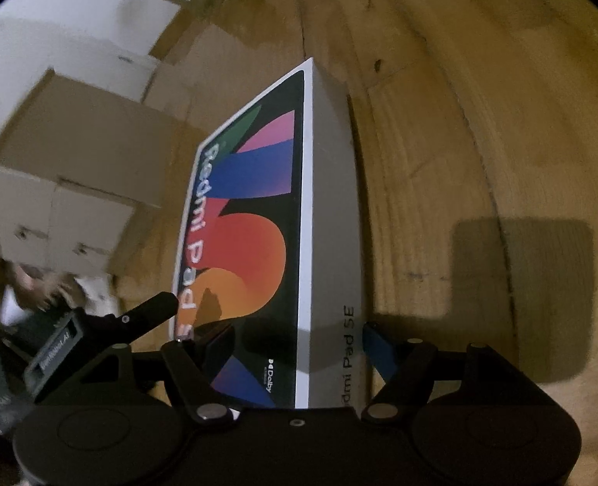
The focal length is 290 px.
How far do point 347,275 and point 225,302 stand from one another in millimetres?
76

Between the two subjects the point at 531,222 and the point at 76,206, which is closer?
the point at 531,222

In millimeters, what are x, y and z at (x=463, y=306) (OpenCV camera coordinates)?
(91, 34, 138)

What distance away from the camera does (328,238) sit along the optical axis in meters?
0.147

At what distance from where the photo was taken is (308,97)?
0.173 meters

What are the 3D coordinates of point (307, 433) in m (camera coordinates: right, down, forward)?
(0.002, 0.038, 0.049)

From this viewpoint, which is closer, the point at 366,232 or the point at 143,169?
the point at 366,232

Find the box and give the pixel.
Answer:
[262, 233]

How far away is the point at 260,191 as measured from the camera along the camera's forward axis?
17.6cm

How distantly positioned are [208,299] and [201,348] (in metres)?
0.086

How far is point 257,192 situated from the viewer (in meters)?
0.179

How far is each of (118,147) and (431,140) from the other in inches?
21.93

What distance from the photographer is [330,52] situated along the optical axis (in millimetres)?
274

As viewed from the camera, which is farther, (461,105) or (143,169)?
(143,169)

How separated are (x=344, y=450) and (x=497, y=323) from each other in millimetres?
124

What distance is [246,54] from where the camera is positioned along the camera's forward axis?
0.436 metres

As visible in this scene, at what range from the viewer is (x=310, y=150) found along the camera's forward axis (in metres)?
0.157

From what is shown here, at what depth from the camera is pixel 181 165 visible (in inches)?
19.31
